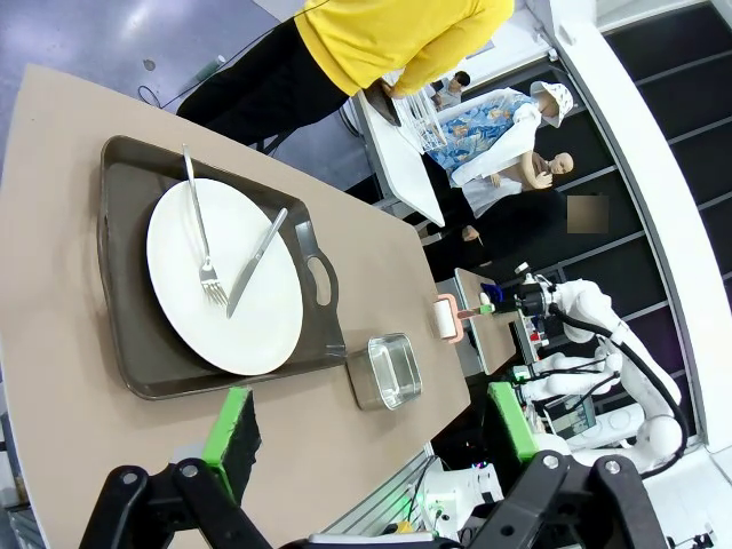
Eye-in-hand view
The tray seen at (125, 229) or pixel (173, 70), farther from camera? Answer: Pixel (173, 70), I'd say.
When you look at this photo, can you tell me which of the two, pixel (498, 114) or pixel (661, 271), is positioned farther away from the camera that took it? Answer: My answer is pixel (661, 271).
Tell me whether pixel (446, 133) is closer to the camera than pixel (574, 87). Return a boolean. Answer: true
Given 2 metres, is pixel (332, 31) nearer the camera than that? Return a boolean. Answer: true
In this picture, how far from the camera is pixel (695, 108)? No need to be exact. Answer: It's about 3.1 metres away.
